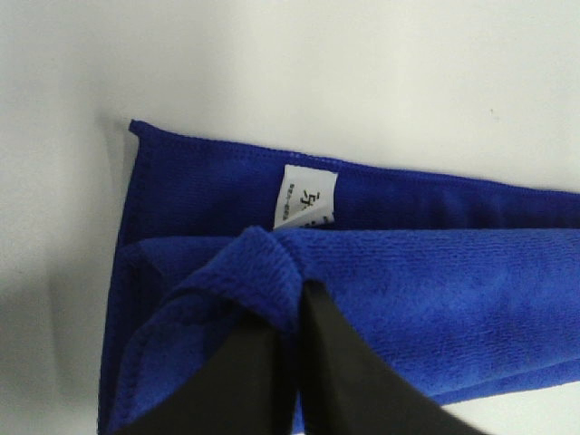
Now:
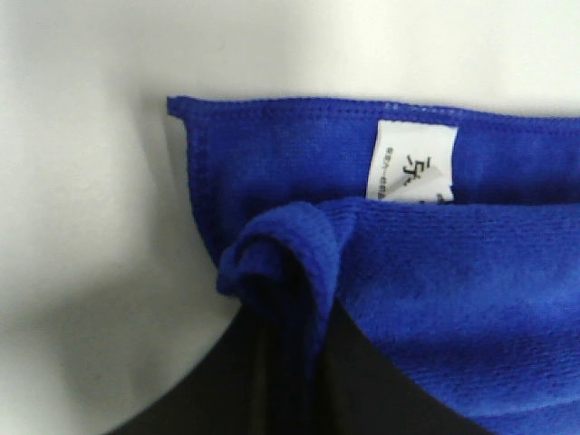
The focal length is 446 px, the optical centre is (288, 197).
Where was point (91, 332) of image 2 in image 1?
out of view
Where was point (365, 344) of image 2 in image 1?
on the gripper
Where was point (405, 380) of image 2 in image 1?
on the gripper
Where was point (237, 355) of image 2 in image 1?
on the gripper
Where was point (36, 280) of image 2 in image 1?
out of view
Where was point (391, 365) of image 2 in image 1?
on the gripper
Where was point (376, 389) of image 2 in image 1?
on the gripper
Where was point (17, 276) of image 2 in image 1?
out of view
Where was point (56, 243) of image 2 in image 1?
out of view
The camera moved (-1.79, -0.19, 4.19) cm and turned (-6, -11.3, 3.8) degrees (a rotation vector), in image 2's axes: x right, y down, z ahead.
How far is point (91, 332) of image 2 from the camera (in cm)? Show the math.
In image 1: out of view, so can't triangulate
Estimated depth ≈ 12.3 cm
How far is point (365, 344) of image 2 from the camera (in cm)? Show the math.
In image 1: it moves with the camera, so can't triangulate
Estimated depth ≈ 8.6 cm
